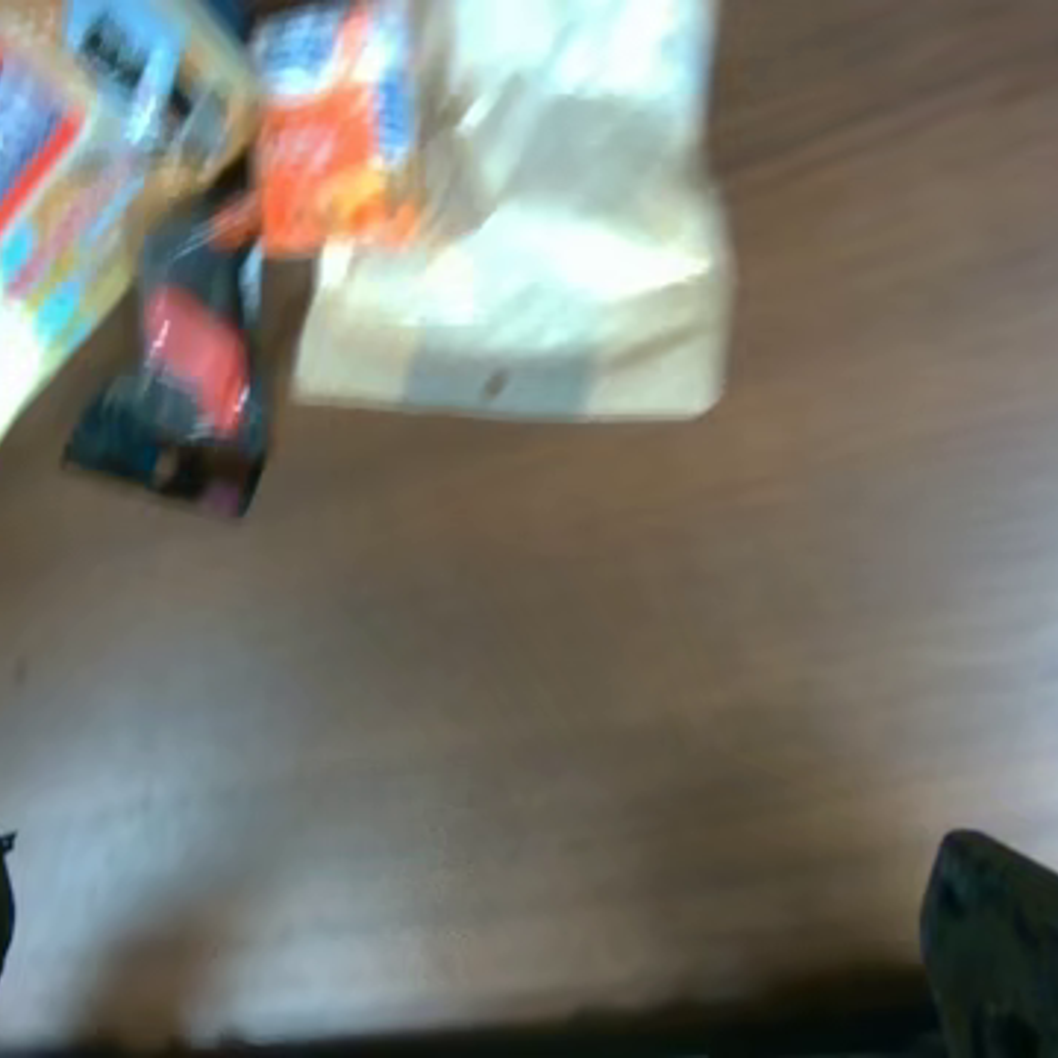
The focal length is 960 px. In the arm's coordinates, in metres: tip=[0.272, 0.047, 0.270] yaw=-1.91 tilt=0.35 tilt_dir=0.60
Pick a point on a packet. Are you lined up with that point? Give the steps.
Packet: at (72, 107)
Spot straight below the gripper: (680, 461)
Offset right in the picture ≈ -0.228 m
Offset up in the picture ≈ 0.129 m
Picture right, in the arm's axes = (cos(yaw), sin(yaw)) = (cos(-1.91), sin(-1.91)) = (-0.333, -0.943)
Picture up, in the arm's axes = (-sin(yaw), cos(yaw)) = (0.943, -0.333)
Move = offset right × picture right + offset up × picture up = -0.228 × (-0.333, -0.943) + 0.129 × (0.943, -0.333) = (0.198, 0.172) m
Goal = tip + move = (0.272, 0.047) + (0.198, 0.172) = (0.470, 0.219) m
Distance to move = √(0.198² + 0.172²) = 0.262 m
Lined up (within 0.02 m)? 0.262 ≥ 0.02, so no
